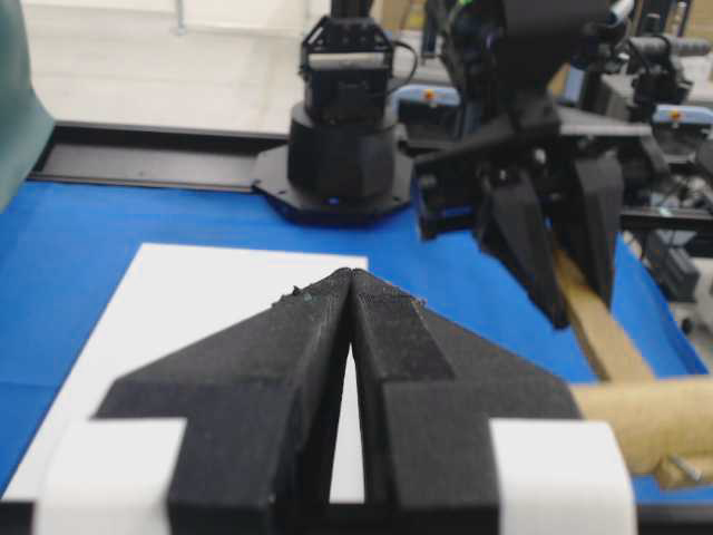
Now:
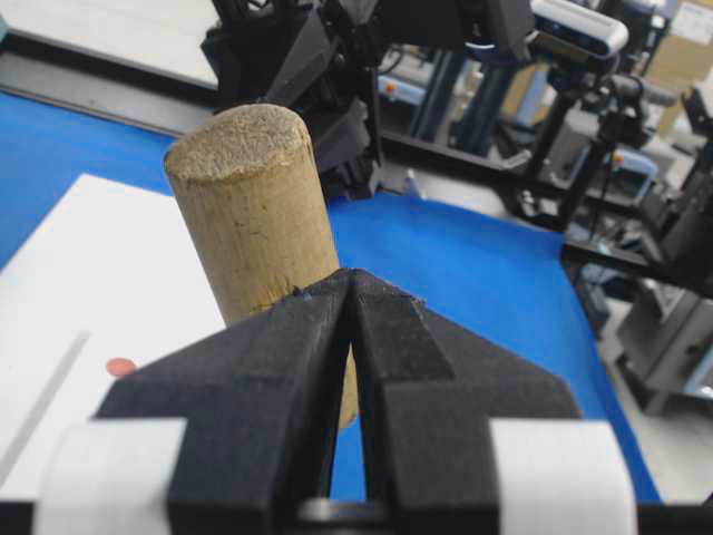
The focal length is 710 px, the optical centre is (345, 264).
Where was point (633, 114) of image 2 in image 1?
[664, 71]
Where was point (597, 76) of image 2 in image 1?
[611, 45]
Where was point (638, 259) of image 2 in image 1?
[705, 214]
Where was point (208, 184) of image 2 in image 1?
moved
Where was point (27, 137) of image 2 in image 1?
[89, 219]
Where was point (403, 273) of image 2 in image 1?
[463, 277]
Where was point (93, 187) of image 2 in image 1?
[155, 254]
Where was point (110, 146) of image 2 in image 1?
[165, 212]
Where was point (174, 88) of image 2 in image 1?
[215, 144]
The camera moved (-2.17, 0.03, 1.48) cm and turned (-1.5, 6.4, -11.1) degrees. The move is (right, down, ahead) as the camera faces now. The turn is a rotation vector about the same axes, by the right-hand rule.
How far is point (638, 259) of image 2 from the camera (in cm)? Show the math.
Match in image 1: (705, 214)
Lens distortion: small
Without the rotation = (705, 214) rotated by (1.5, -6.4, 11.1) degrees = (615, 258)
Disparity in x = 615 - 638 = -23 px
Pixels from centre = 615 - 345 = 270 px
Depth = (focal length * move right - pixels from centre * move ahead) / disparity = (710 * (-2.17) - 270 * 1.48) / (-23) = (-1540.7 - 399.6) / (-23) = -1940.3 / (-23) = 84.4 cm
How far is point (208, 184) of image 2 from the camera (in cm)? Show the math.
Match in image 1: it moved, so can't triangulate
Estimated depth ≈ 20.3 cm
